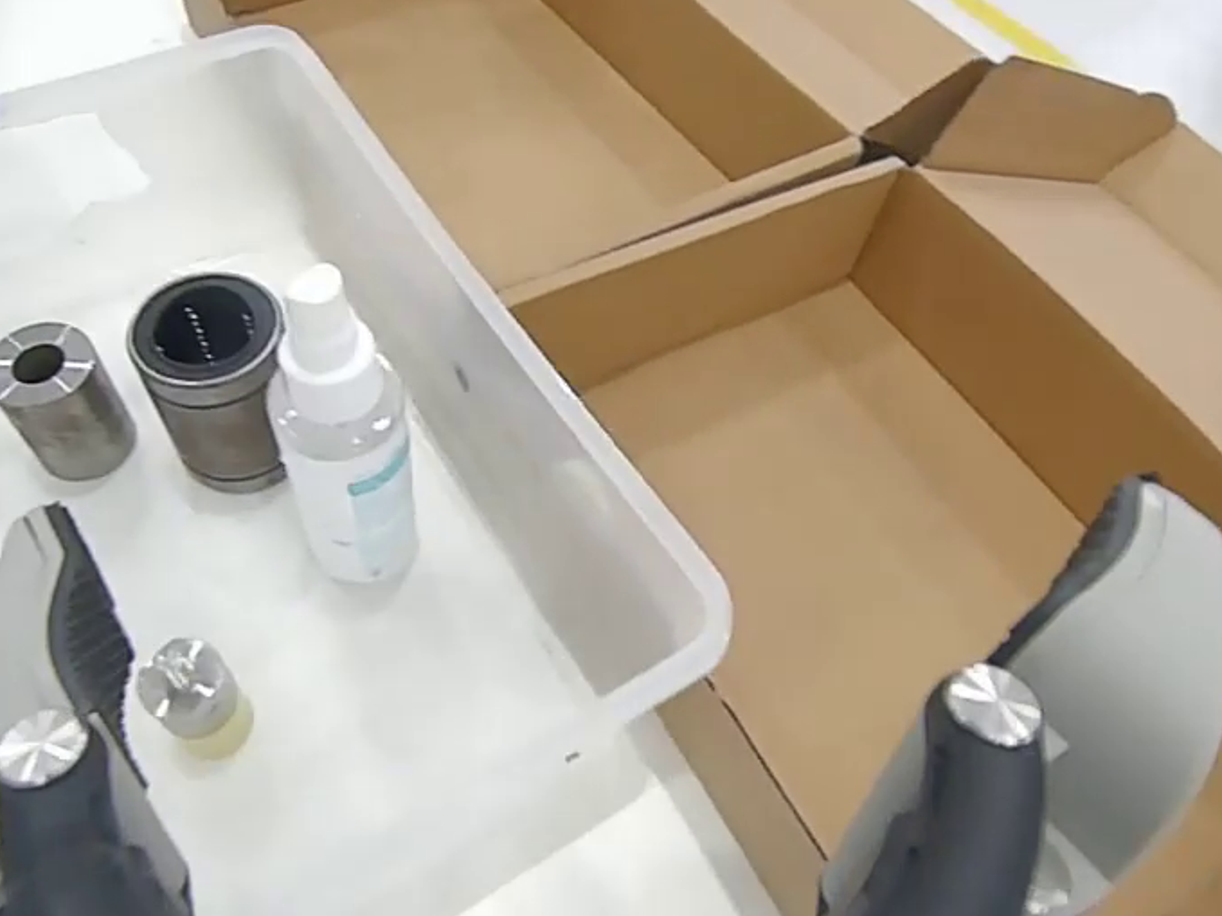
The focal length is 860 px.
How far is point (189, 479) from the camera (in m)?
0.336
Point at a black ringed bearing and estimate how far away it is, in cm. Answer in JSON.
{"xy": [209, 386], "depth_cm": 27.9}
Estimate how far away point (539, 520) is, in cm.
29.3
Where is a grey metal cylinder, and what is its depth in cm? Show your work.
Pixel: (56, 405)
Opposite edges: (19, 328), (97, 479)
Apparent size = sqrt((97 - 19)^2 + (479 - 328)^2) = 170 px
Physical size: about 6.1 cm
Distance from the camera = focal length * physical size / apparent size = 860 * 6.1 / 170 = 30.9 cm
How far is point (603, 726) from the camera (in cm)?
20.8
